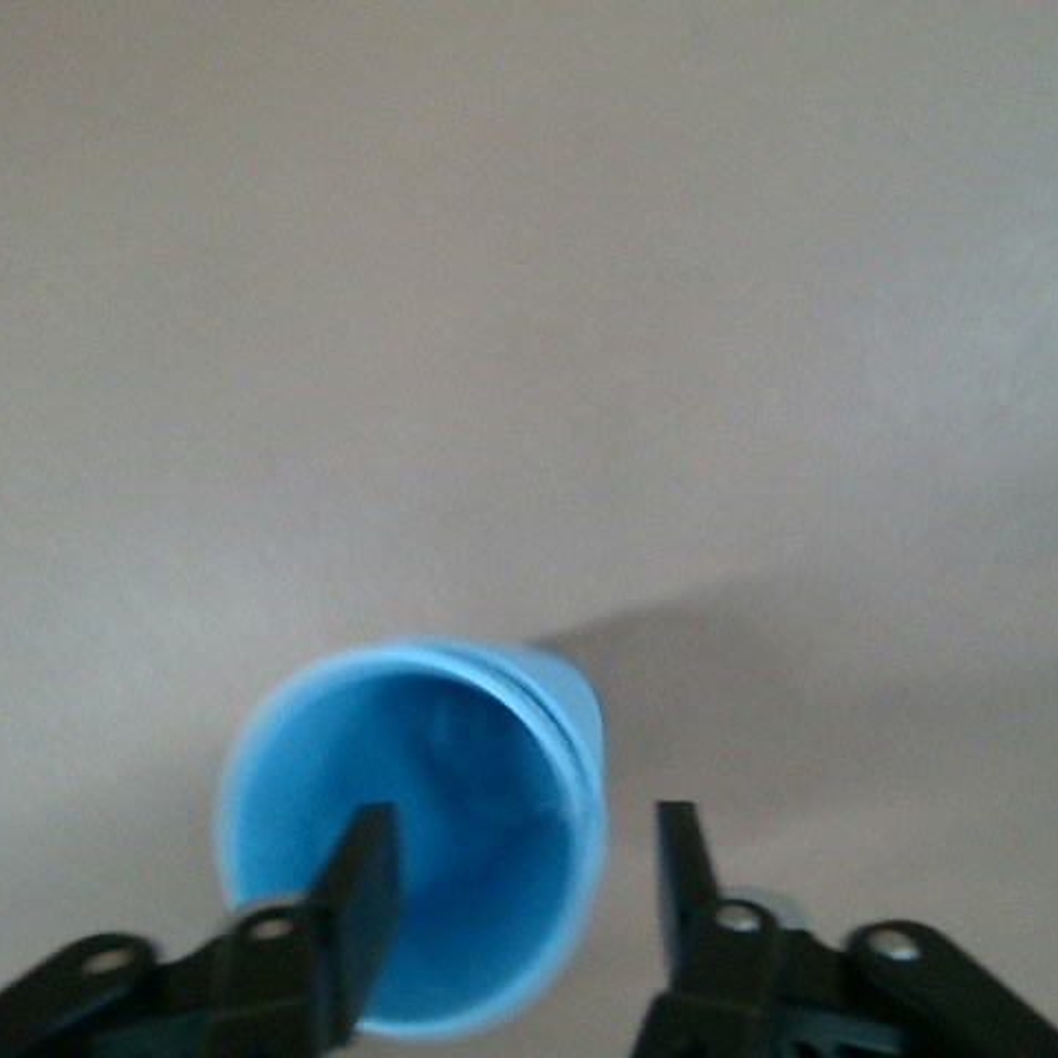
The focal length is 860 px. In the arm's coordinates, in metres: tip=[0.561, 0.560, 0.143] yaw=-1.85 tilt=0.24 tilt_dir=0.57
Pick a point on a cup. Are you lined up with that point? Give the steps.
Cup: pixel (466, 732)
Going straight down, the gripper lands at: (602, 739)
Gap right in the image: about -0.048 m
Gap up in the image: about -0.001 m
Image right, in the arm's axes = (cos(yaw), sin(yaw)) = (cos(-1.85), sin(-1.85)) = (-0.276, -0.961)
Image up, in the arm's axes = (-sin(yaw), cos(yaw)) = (0.961, -0.276)
Move = gap right * image right + gap up * image up = -0.048 * (-0.276, -0.961) + (-0.001) * (0.961, -0.276) = (0.012, 0.046) m
Target = tip + move = (0.561, 0.560) + (0.012, 0.046) = (0.573, 0.606) m
Distance to move = sqrt(0.012^2 + 0.046^2) = 0.048 m
Lined up (within 0.02 m)? 0.048 >= 0.02, so no
